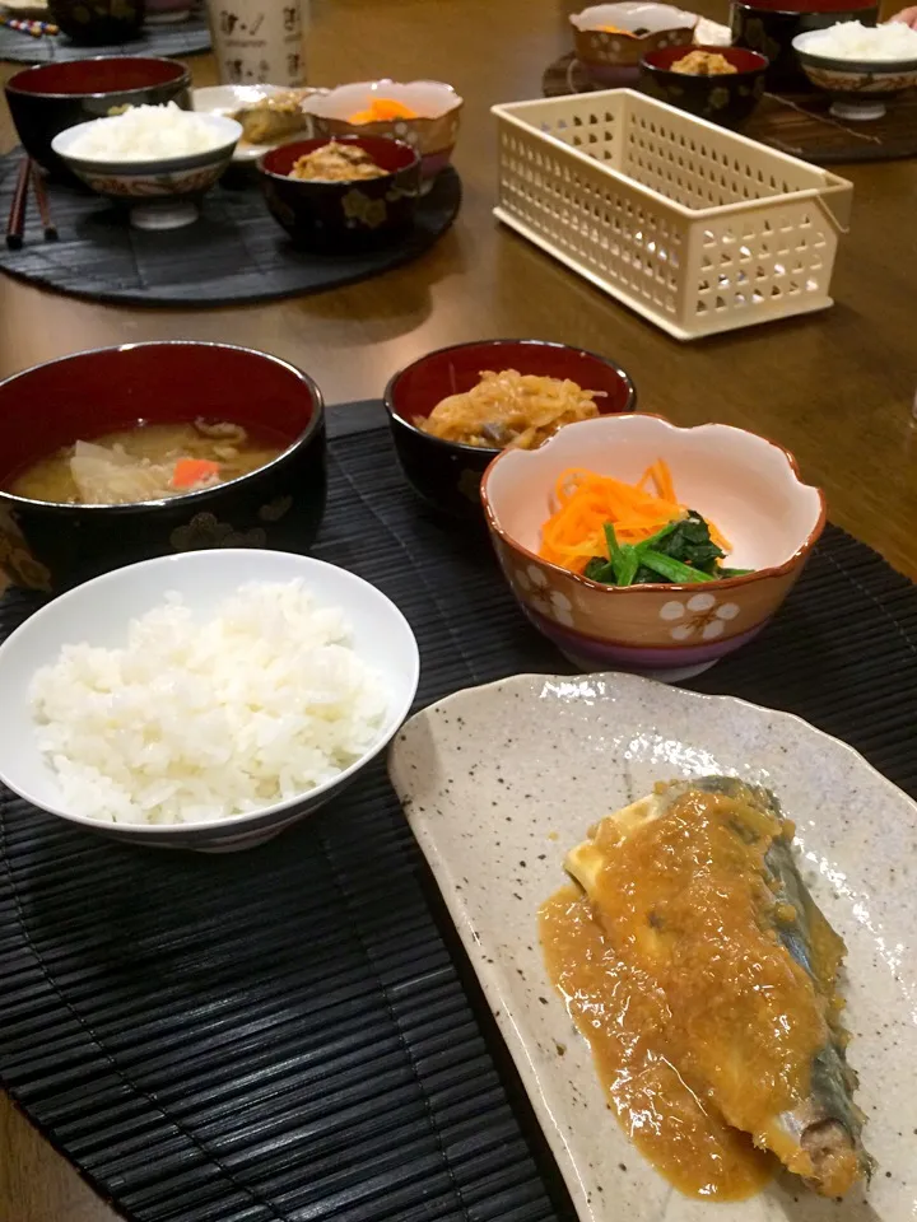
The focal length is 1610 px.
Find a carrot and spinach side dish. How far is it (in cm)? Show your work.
Location: (631, 532)
Opposite edges: (552, 514), (750, 570)
Size in pixels = sqrt((750 - 552)**2 + (570 - 514)**2) = 206 px
Real size ~ 8.2 cm
Depth = focal length * real size / size in pixels = 1610 * 8.2 / 206 = 64.1 cm
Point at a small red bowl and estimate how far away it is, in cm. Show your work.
Location: (461, 373)
Opposite edges: (398, 452), (594, 353)
Size in pixels = sqrt((594 - 398)**2 + (452 - 353)**2) = 220 px
Real size ~ 9.6 cm
Depth = focal length * real size / size in pixels = 1610 * 9.6 / 220 = 70.3 cm
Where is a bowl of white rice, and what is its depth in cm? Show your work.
Location: (150, 161)
Opposite edges: (54, 150), (229, 161)
Size in pixels = sqrt((229 - 54)**2 + (161 - 150)**2) = 175 px
Real size ~ 10.6 cm
Depth = focal length * real size / size in pixels = 1610 * 10.6 / 175 = 97.5 cm
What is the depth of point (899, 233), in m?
0.98
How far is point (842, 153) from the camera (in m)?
1.08
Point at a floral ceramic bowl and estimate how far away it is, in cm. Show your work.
Location: (657, 611)
Opposite edges: (497, 550), (820, 532)
Size in pixels = sqrt((820 - 497)**2 + (550 - 532)**2) = 324 px
Real size ~ 12.6 cm
Depth = focal length * real size / size in pixels = 1610 * 12.6 / 324 = 62.6 cm
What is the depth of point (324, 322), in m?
0.88
